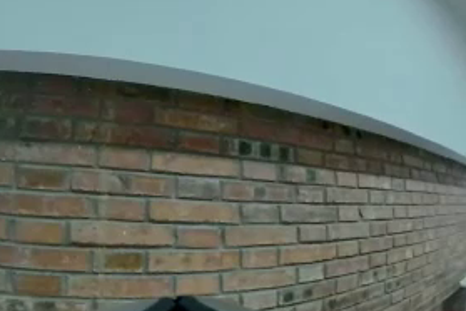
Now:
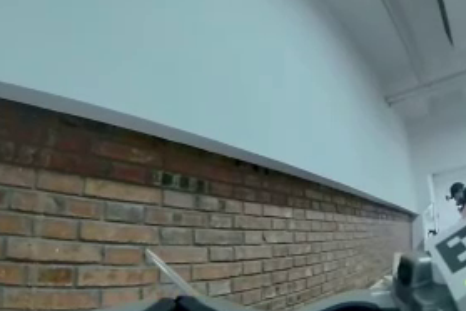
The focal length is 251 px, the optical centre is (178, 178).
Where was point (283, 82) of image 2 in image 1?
[366, 28]
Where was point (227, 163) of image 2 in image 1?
[314, 125]
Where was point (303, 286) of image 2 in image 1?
[403, 270]
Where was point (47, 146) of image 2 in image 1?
[107, 120]
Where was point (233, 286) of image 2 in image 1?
[326, 271]
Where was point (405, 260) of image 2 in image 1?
moved
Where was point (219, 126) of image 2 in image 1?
[302, 78]
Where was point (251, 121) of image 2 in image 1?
[338, 72]
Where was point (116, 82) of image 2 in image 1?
[173, 37]
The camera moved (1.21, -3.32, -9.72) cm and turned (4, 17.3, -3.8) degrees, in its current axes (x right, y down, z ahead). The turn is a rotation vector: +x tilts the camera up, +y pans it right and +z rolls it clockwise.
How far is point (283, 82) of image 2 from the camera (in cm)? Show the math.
In image 1: (366, 28)
Lens distortion: too large to triangulate
Depth by eye ≈ 103.5 cm
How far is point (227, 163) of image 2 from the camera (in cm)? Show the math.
In image 1: (314, 125)
Lens distortion: too large to triangulate
Depth by eye ≈ 95.7 cm
